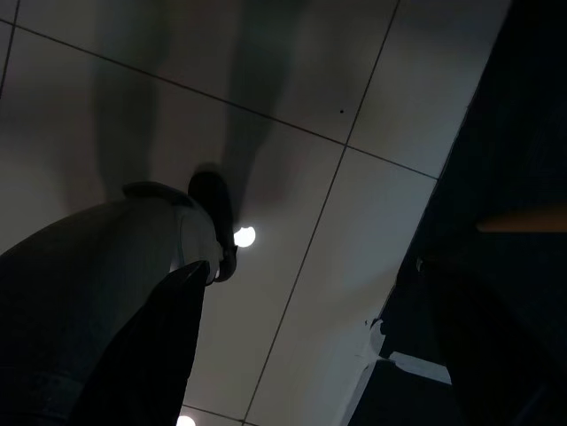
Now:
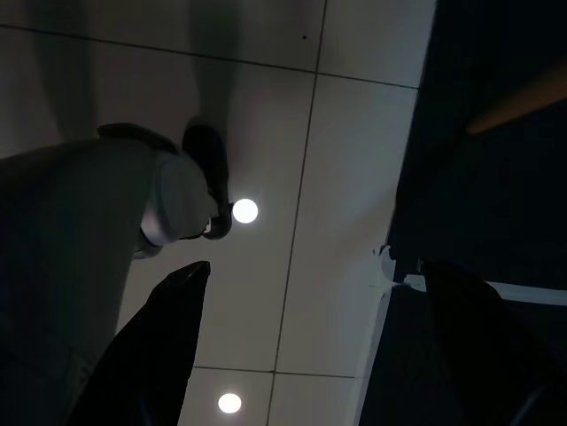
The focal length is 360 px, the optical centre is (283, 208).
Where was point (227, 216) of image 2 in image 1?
[231, 259]
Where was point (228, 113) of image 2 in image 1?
[255, 164]
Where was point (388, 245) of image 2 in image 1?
[381, 319]
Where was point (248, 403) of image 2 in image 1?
out of view
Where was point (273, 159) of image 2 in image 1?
[288, 215]
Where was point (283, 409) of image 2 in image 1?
out of view
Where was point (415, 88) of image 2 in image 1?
[435, 178]
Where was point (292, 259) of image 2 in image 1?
[286, 314]
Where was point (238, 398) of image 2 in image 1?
out of view
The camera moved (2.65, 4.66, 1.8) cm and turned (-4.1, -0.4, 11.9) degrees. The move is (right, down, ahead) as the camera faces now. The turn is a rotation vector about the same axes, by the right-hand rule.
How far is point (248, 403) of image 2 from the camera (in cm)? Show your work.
In image 1: out of view, so can't triangulate
Estimated depth ≈ 70.2 cm
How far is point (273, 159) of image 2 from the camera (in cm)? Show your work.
In image 1: (288, 215)
Lens distortion: small
With the camera's turn undone = (288, 215) rotated by (4.1, 0.4, -11.9) degrees = (289, 188)
Shift in y = 188 - 159 = 29 px
Pixels from centre = 188 - 208 = -20 px
Depth = (focal length * move down - pixels from centre * move ahead) / shift = (360 * 4.66 - (-20) * 1.8) / 29 = (1677.6 - (-36)) / 29 = 1713.6 / 29 = 59.1 cm
